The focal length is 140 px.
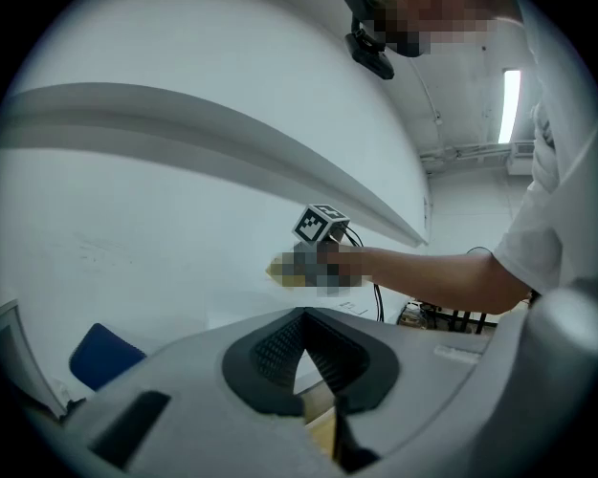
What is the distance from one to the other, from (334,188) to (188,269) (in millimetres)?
787

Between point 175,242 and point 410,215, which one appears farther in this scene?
point 410,215

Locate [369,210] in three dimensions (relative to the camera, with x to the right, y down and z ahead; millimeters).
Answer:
(549, -220, 1044)

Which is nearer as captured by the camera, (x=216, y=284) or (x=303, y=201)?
(x=216, y=284)

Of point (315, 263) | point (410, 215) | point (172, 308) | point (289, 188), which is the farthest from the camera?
point (410, 215)

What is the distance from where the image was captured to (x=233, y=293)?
48.3 cm

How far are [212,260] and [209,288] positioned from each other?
0.097 m

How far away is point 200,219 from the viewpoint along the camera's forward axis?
419mm

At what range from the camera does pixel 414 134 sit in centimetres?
156.4

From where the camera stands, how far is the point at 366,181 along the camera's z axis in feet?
2.354

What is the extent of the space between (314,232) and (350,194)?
0.722 meters

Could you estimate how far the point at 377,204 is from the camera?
0.922m

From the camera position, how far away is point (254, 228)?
53.2 centimetres

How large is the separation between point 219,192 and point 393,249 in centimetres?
162.2

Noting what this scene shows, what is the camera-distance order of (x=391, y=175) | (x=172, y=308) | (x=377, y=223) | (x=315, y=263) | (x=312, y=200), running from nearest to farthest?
(x=315, y=263) → (x=172, y=308) → (x=312, y=200) → (x=391, y=175) → (x=377, y=223)

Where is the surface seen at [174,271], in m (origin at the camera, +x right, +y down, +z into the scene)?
(-0.394, 0.104, 0.368)

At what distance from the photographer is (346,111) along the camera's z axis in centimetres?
62.2

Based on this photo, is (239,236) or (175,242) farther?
(239,236)

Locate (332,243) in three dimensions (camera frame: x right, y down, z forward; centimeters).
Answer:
(6.3, 0.8, 26.8)

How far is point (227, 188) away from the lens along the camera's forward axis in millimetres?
466

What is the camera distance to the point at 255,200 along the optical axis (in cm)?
53.1

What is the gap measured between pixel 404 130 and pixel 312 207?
226.6 centimetres

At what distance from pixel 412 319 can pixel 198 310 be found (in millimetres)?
2580
